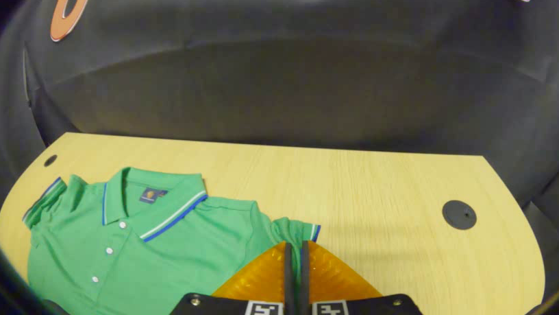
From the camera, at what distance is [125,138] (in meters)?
0.40

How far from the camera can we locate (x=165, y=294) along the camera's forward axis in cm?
15.6

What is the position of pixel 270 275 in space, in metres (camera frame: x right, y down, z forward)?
(-0.005, 0.068, 0.097)

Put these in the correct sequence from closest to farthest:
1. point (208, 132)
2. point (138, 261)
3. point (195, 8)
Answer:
point (138, 261) → point (195, 8) → point (208, 132)

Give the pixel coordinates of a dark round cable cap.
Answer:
(459, 214)

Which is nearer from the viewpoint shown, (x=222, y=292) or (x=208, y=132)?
(x=222, y=292)

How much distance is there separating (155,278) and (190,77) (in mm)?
314

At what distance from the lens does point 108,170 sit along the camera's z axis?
0.31 m

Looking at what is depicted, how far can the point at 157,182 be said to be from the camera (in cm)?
28.0

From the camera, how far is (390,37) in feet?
0.70

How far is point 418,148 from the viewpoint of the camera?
32.8 centimetres

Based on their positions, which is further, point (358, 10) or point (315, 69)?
point (315, 69)

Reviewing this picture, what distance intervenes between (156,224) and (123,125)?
0.32 m

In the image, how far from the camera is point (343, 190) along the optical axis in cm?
26.3

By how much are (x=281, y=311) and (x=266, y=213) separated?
175 millimetres

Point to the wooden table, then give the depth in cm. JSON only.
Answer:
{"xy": [376, 186], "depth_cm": 26.5}

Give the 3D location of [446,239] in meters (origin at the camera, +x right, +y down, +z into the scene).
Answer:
(0.184, 0.108, 0.176)

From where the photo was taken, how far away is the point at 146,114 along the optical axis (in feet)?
1.21

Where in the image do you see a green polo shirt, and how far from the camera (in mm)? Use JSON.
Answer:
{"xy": [143, 254], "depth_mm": 189}

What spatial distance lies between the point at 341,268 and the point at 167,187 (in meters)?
0.26
